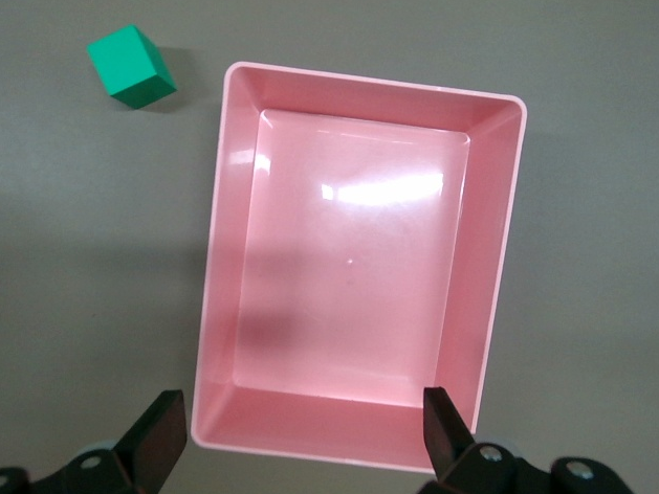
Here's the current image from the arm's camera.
What depth would a depth sensor at the camera report for pixel (490, 73)?
A: 75.8 cm
B: 40.8 cm
Answer:
B
depth of pixel (161, 217)
A: 42.5 cm
B: 69.3 cm
C: 16.0 cm
D: 26.0 cm
Answer:
A
How far away does pixel (199, 276) sit from the point where this was shot?
A: 15.1 cm
B: 21.4 cm
C: 30.4 cm
D: 43.0 cm
Answer:
D
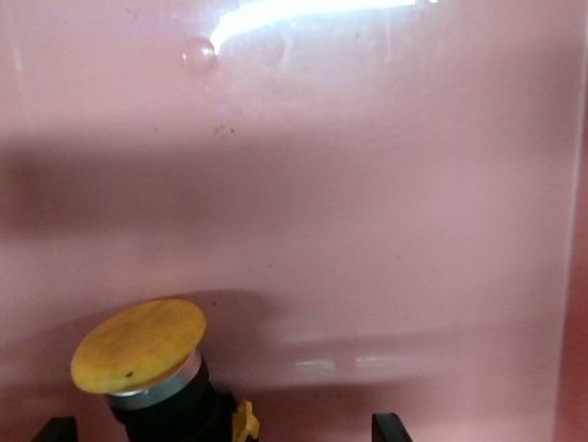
What depth would a depth sensor at the camera report for pixel (78, 35)?
A: 8.4 cm
B: 21.3 cm
C: 13.3 cm
D: 5.2 cm
Answer:
C
depth of pixel (473, 222)
A: 92.4 cm
B: 51.1 cm
C: 15.6 cm
D: 28.3 cm
Answer:
C
How far away does pixel (180, 361) sit from the point where this was shot?
A: 13.2 cm
B: 36.5 cm
C: 22.0 cm
D: 60.8 cm
Answer:
A
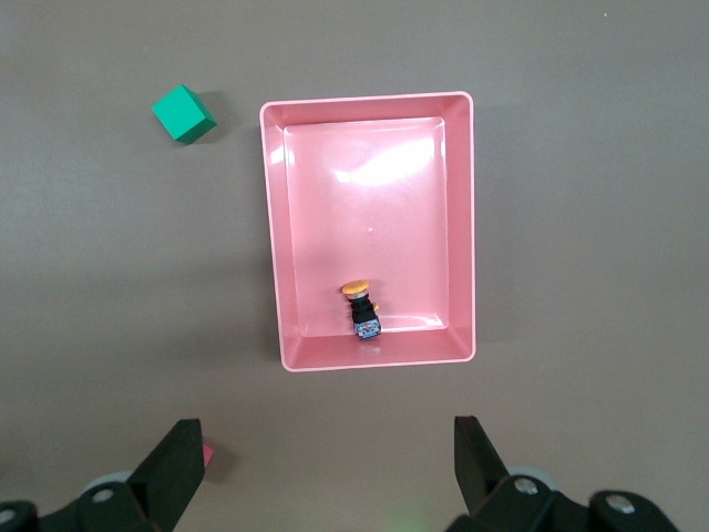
What depth would a depth sensor at the camera report for pixel (599, 351)?
A: 63.7 cm
B: 136.8 cm
Answer:
A
depth of pixel (212, 303)
A: 234.9 cm
B: 96.4 cm
C: 61.7 cm
D: 150.5 cm
Answer:
C
How far away does pixel (410, 326) sit from the point where this was shot?
A: 35.9 cm
B: 62.8 cm
C: 109.8 cm
Answer:
B
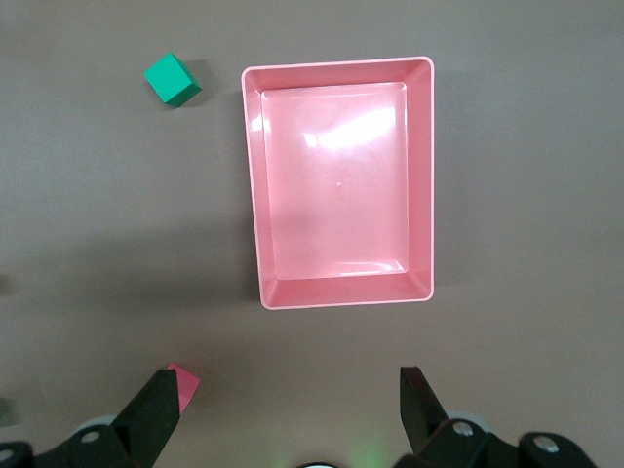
What depth would a depth sensor at the camera report for pixel (403, 450)?
A: 16.5 cm
B: 140.9 cm
C: 69.0 cm
D: 33.8 cm
Answer:
C
depth of pixel (532, 427)
A: 31.4 cm
B: 68.0 cm
Answer:
B
How far away does pixel (604, 347) sit from the point where this was shot?
A: 24.2 cm
B: 64.7 cm
C: 105.8 cm
D: 39.5 cm
Answer:
B
